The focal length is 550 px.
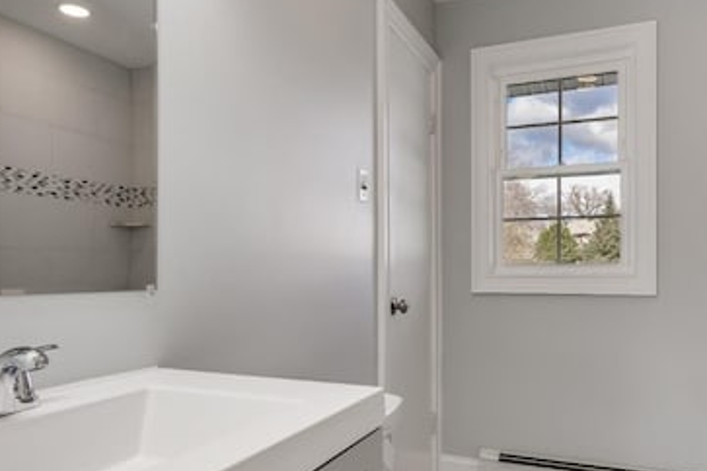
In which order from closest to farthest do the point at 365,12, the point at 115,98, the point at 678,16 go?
the point at 115,98 → the point at 365,12 → the point at 678,16

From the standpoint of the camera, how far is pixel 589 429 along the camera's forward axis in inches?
99.2

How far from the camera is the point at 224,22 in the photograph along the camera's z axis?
1.34 m

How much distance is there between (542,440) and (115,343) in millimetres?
2230

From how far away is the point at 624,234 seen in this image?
100.0 inches

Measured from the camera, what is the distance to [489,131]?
282 cm

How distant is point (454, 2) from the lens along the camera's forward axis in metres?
2.93

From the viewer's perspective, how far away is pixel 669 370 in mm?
2420

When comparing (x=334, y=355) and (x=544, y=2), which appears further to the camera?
(x=544, y=2)

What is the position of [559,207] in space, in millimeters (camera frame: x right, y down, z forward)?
(1011, -131, 2698)

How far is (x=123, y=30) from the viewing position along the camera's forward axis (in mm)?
1092

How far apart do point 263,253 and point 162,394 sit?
57 centimetres

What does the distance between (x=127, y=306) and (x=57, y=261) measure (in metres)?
0.16

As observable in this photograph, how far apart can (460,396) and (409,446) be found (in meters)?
0.49

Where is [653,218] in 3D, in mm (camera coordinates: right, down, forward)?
(1351, -68, 2474)

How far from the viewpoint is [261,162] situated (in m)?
1.45

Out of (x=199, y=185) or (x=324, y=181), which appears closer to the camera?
(x=199, y=185)

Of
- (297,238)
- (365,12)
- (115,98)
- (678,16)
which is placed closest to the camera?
(115,98)

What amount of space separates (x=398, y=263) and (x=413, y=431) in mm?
808

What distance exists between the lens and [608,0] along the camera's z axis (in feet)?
8.61

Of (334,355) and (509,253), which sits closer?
(334,355)

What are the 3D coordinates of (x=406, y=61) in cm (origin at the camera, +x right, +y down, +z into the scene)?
(24, -76, 250)

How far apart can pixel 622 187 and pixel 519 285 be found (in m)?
0.65
